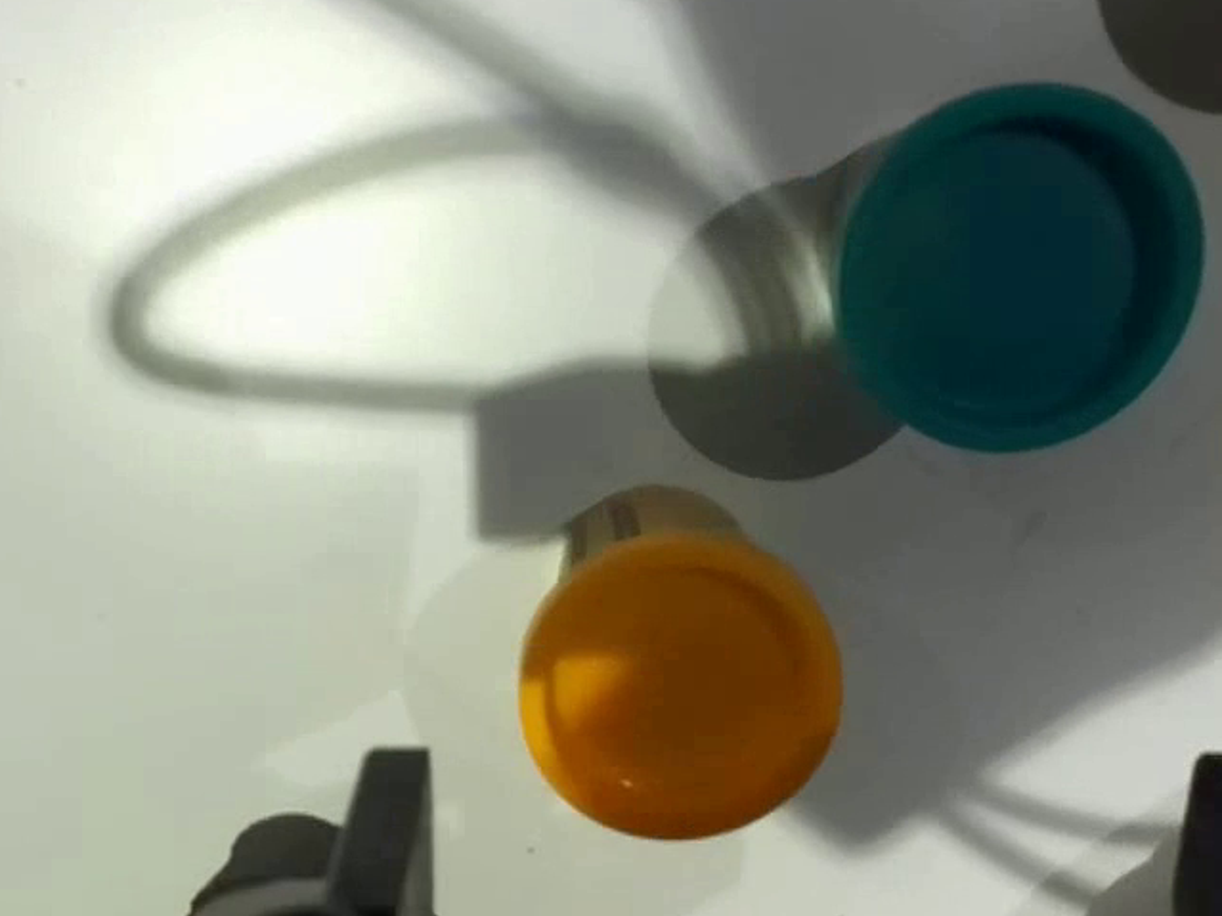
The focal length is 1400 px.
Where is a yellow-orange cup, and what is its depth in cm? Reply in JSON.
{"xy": [681, 649], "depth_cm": 20.8}
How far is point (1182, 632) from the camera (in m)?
0.27
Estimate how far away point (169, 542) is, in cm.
27.0
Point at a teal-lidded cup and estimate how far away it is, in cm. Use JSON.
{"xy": [1022, 228], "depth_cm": 20.0}
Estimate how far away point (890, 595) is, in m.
0.27
